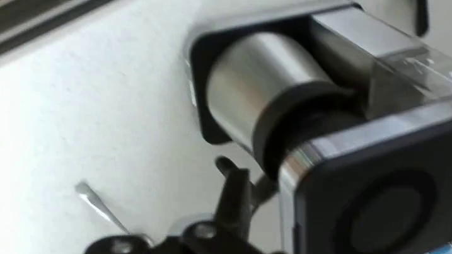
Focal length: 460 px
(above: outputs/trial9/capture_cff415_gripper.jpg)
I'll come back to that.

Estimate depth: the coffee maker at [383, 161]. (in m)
0.353
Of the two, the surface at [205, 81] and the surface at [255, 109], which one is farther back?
surface at [205, 81]
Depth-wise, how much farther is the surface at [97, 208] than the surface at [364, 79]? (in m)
0.178
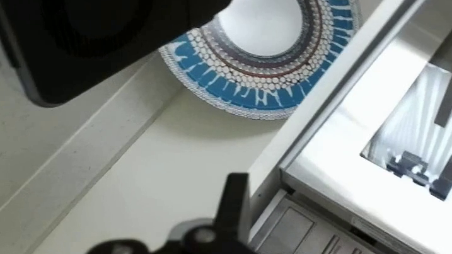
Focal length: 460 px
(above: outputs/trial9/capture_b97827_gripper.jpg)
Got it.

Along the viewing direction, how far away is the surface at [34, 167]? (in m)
0.908
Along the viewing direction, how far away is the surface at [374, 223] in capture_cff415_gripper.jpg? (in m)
0.393
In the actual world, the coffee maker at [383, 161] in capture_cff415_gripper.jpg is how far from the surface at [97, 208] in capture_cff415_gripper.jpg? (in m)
0.463
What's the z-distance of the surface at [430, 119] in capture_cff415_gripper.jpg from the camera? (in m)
0.367
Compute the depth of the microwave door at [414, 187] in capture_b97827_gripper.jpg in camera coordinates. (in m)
0.364
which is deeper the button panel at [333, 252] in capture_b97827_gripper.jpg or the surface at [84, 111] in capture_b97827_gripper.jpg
surface at [84, 111] in capture_b97827_gripper.jpg
